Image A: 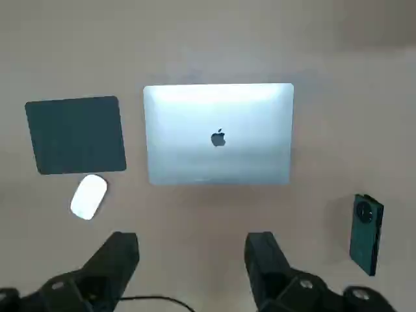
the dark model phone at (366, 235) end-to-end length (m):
0.163
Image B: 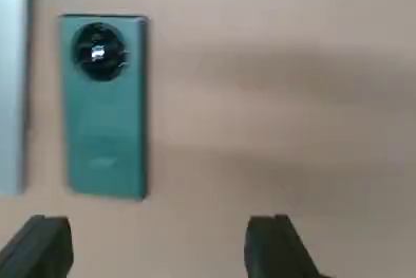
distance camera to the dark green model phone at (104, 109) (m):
0.332
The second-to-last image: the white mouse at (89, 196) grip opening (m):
0.060
